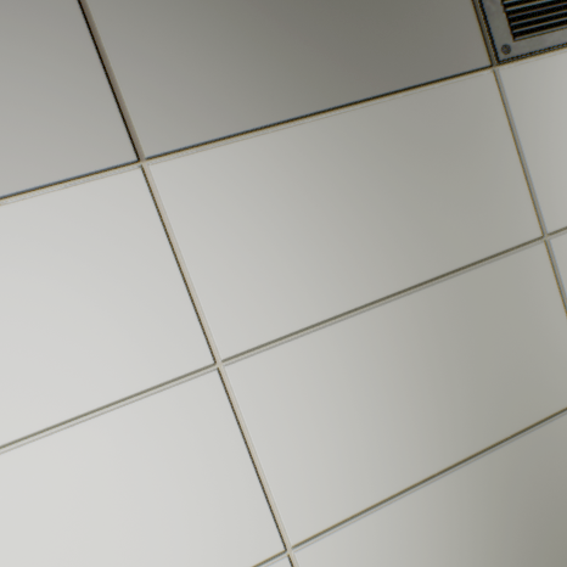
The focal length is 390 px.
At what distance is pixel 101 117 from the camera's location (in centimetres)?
92

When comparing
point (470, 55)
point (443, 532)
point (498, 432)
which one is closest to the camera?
point (443, 532)

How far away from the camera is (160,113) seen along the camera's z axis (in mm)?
946

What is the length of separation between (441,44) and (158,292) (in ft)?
3.30

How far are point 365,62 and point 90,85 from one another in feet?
2.22

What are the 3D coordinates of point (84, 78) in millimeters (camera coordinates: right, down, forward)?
(-444, -451, 916)

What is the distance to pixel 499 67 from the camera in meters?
1.17

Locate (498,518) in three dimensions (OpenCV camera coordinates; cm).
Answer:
(61, 67, 104)

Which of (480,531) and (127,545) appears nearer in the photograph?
(127,545)

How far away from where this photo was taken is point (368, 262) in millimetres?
1028

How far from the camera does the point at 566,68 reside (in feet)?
4.03

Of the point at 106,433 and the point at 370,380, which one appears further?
the point at 370,380

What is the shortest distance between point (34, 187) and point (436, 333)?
3.39 feet

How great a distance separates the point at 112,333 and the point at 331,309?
20.7 inches

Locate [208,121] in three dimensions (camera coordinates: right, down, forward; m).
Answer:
(-0.18, -0.38, 0.97)

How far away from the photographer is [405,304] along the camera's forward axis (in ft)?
3.41

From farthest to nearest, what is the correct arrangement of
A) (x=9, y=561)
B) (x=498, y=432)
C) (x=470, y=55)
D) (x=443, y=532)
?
(x=470, y=55) → (x=498, y=432) → (x=443, y=532) → (x=9, y=561)

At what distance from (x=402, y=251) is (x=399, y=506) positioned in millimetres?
679

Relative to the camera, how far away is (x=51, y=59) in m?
0.90

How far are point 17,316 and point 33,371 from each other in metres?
0.12

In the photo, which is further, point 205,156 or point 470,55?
point 470,55

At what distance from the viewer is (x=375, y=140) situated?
106 cm

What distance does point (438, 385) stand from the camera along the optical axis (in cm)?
104
